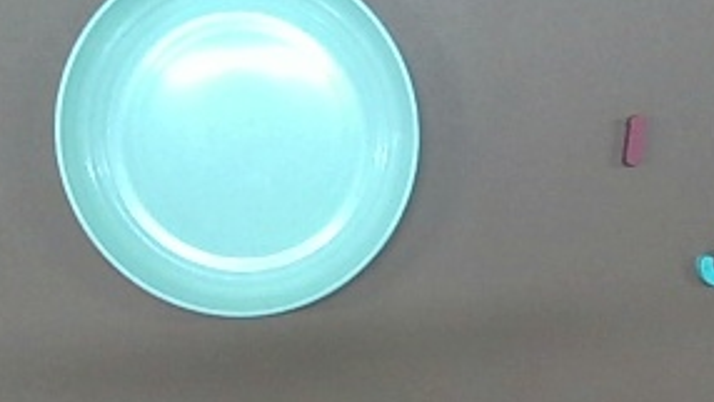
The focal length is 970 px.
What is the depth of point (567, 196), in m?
0.564
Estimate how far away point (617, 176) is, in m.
0.563
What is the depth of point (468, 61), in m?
0.548
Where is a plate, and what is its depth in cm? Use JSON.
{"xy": [233, 111], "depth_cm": 54.3}
